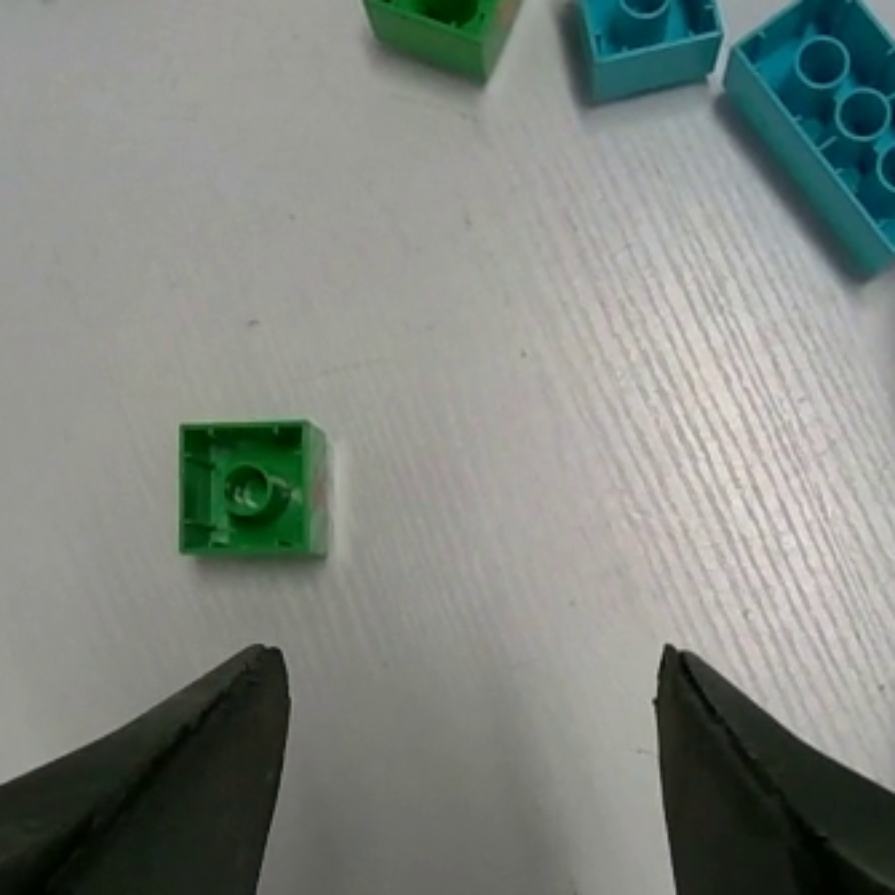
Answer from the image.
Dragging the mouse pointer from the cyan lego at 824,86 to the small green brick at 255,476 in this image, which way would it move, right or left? left
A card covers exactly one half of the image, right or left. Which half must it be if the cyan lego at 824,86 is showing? left
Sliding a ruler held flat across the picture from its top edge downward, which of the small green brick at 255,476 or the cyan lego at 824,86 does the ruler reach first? the cyan lego
